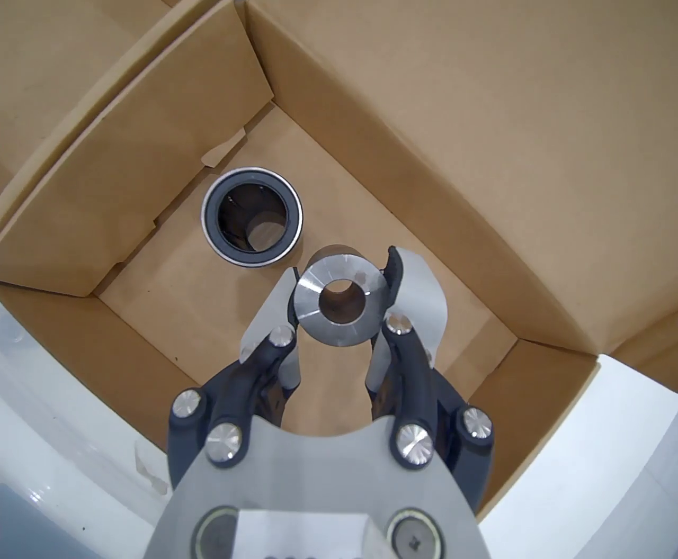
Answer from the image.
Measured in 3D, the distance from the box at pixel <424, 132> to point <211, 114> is 134mm.
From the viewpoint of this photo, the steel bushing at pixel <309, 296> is 105mm away.
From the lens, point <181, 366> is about 191mm away.
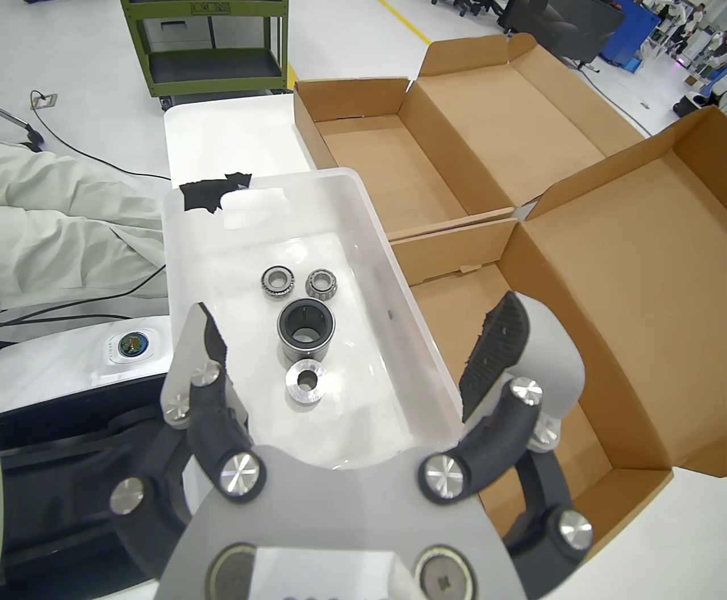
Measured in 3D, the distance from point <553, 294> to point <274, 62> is 1798mm.
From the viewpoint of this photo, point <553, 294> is 321mm away.
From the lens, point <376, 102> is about 482mm away.
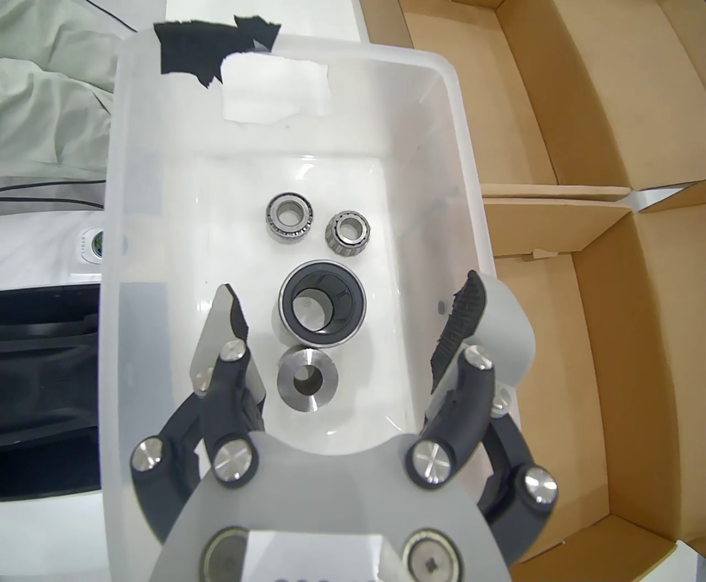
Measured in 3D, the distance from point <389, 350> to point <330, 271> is 103mm.
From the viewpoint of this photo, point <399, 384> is 223mm away.
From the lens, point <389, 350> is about 226mm away.
